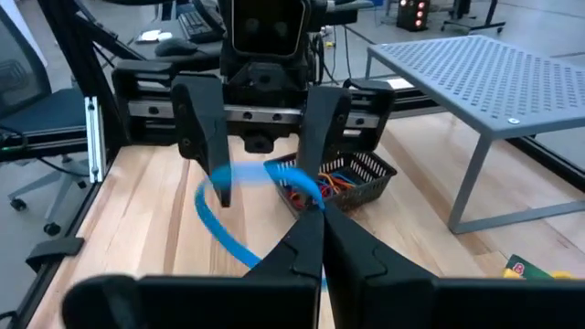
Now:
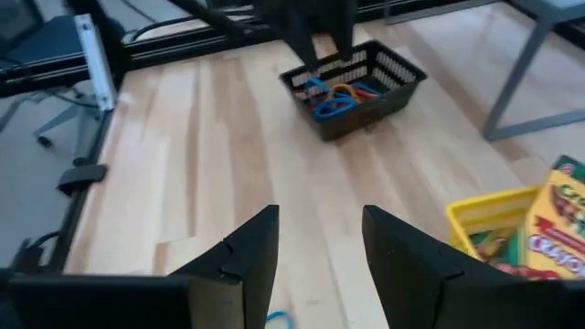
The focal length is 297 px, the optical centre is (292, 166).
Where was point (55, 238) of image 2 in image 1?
[9, 319]
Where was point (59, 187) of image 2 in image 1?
[29, 260]
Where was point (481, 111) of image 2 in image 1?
[447, 205]
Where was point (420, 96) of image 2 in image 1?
[393, 188]
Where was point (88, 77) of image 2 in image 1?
[84, 149]
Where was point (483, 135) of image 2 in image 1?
[449, 229]
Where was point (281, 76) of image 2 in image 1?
[267, 162]
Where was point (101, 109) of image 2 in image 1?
[90, 181]
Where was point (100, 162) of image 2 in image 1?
[78, 235]
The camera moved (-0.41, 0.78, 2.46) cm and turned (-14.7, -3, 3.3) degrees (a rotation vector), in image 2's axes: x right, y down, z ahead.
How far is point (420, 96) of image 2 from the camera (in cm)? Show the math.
In image 1: (393, 188)
Lens distortion: small
Without the rotation = (393, 188) rotated by (14.7, 3, -3.3) degrees = (412, 104)
Parallax in x = 412 - 420 = -8 px, too small to triangulate
Depth ≈ 41.7 cm
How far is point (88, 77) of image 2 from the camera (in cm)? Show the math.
In image 1: (84, 149)
Lens distortion: small
Without the rotation = (84, 149) rotated by (14.7, 3, -3.3) degrees = (95, 84)
Parallax in x = 95 - 88 = 7 px, too small to triangulate
Depth ≈ 54.9 cm
